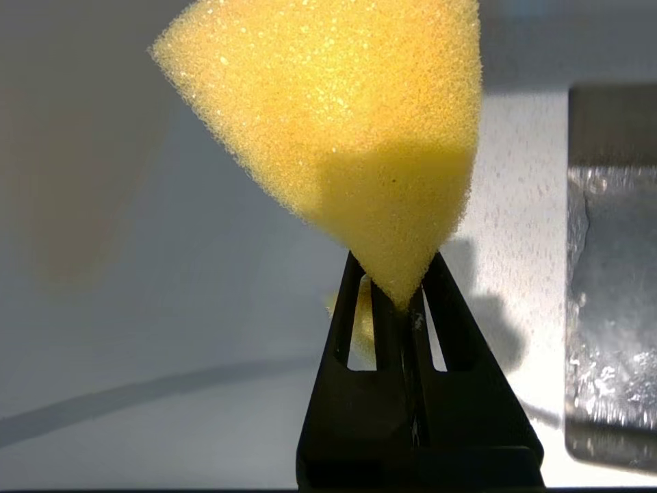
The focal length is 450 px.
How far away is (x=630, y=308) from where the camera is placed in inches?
23.51

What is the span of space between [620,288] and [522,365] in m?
0.271

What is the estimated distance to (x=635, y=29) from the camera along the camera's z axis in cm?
49.6

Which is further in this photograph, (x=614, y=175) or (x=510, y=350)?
(x=614, y=175)

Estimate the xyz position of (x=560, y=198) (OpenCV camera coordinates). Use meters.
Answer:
(0.260, -0.054, 0.480)

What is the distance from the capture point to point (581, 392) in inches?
23.33

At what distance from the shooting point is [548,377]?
0.442 metres

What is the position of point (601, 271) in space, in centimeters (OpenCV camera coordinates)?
(40.0, 3.6, 62.0)

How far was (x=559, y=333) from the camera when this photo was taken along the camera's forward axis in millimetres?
449

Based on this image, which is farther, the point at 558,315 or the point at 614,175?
the point at 614,175

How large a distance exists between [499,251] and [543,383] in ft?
0.484

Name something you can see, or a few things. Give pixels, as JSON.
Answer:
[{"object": "sponge", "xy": [341, 116]}]

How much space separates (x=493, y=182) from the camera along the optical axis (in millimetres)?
510

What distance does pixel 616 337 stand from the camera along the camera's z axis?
0.594m

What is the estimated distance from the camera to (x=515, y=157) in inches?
19.98

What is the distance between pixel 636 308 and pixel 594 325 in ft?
0.204

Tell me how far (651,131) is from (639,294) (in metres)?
0.224
